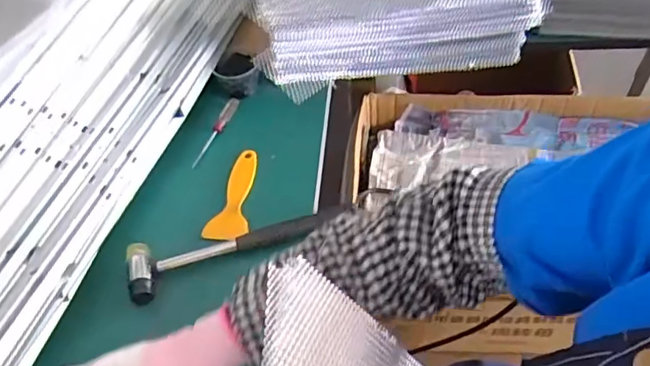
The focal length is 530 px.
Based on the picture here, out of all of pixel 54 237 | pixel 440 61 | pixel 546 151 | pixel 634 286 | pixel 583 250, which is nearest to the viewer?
pixel 634 286

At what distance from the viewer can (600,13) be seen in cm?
68.5

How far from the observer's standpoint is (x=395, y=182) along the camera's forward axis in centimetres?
82.3

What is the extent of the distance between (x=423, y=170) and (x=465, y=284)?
1.404 feet

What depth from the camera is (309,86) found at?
74.9cm

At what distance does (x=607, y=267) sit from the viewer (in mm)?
289

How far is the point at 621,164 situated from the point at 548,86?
85.0cm

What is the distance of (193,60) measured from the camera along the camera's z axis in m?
0.68

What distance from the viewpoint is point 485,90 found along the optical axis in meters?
1.06

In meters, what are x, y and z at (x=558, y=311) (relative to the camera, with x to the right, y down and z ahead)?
(0.157, 0.086, 0.357)

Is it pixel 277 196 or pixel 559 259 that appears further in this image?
pixel 277 196

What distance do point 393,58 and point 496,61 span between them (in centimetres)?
14.3

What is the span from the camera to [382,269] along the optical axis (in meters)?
0.41

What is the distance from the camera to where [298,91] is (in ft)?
2.48

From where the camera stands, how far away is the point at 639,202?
0.26 metres

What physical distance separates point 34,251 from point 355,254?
0.30 meters

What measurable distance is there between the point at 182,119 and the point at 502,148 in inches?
19.48

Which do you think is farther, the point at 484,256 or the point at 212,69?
the point at 212,69

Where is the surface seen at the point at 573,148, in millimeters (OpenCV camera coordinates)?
(397, -56, 848)

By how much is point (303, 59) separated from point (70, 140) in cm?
30.2

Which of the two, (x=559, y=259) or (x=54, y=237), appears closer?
(x=559, y=259)

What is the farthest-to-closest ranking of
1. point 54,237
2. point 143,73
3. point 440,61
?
point 440,61
point 143,73
point 54,237

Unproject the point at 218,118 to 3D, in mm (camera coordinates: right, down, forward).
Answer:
(-140, -84, 696)
